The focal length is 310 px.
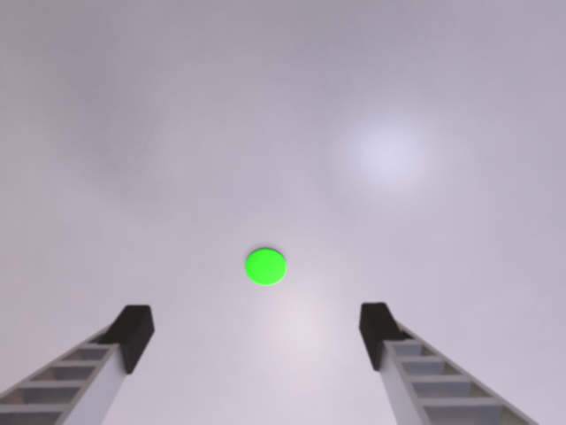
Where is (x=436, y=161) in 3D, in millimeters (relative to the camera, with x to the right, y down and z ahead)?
(81, -27, 162)

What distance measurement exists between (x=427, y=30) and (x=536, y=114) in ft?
0.236

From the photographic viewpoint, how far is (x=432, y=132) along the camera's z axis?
0.157m

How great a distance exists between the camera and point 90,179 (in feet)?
0.528

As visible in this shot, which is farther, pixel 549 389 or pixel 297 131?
pixel 549 389

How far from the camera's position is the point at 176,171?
161mm

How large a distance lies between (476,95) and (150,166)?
0.168 m

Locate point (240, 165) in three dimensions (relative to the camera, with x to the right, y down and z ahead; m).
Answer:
(-0.022, -0.025, 0.160)

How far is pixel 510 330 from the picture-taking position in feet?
0.665

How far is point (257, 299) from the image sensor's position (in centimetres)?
19.0

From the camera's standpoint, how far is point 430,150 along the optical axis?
160mm

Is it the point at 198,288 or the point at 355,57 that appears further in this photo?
the point at 198,288

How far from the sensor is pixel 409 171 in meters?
0.164

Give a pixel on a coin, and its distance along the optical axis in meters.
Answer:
[265,266], 0.179 meters

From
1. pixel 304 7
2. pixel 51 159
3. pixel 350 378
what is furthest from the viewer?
pixel 350 378

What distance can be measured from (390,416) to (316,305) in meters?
0.116

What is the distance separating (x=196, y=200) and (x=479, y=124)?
152 mm

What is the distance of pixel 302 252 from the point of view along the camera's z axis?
179 mm
